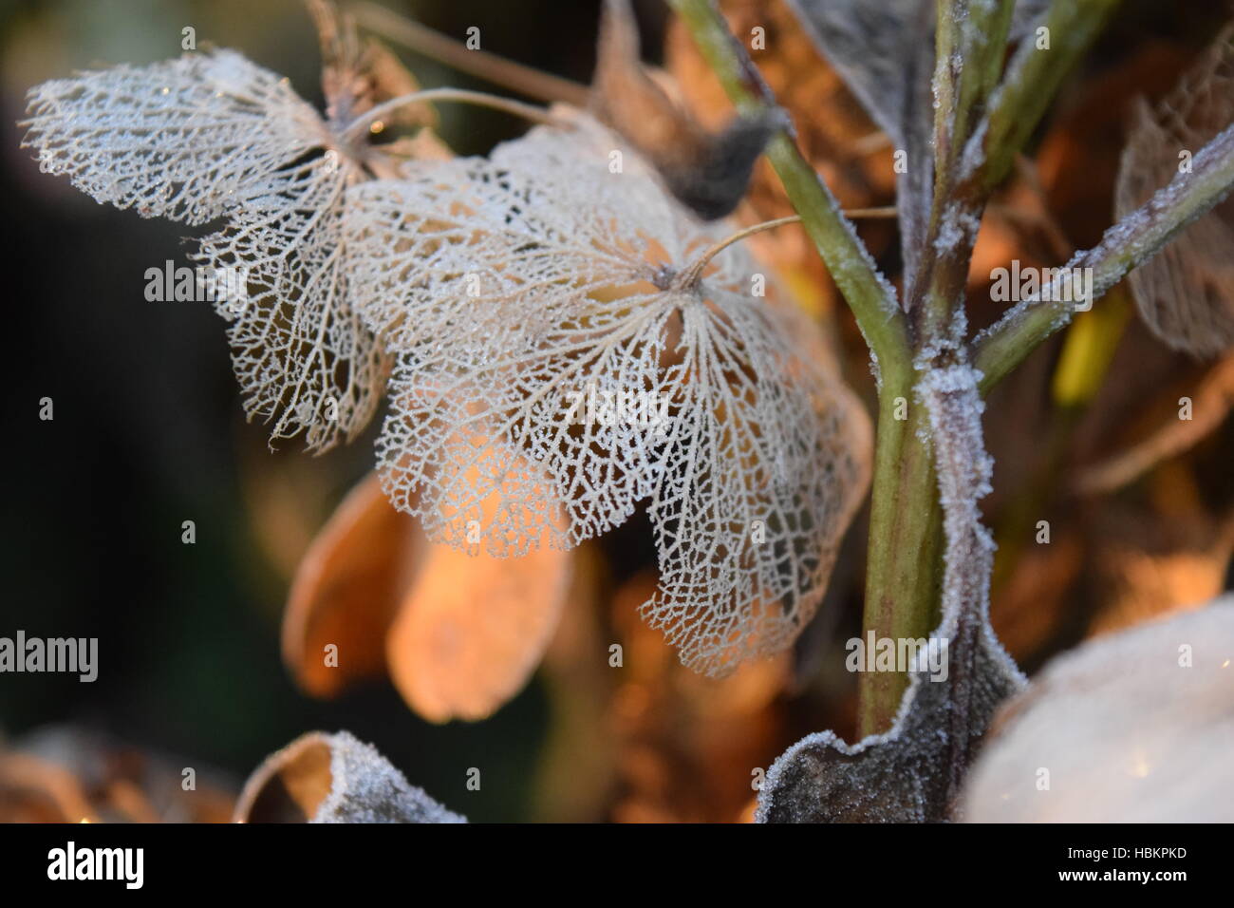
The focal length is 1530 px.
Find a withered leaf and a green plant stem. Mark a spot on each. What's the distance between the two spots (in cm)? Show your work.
Withered leaf: at (334, 785), depth ≈ 11.5 cm
Green plant stem: at (900, 550), depth ≈ 11.0 cm
Gap in the image plane ≈ 4.5 cm
Depth gap = 11.5 − 11.0 = 0.5 cm
Straight-line distance = √(gap in the image plane² + depth gap²) = √(4.5² + 0.5²) = 4.5 cm
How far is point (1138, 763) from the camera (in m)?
0.094
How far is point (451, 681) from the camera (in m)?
0.154
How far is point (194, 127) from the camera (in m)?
0.119
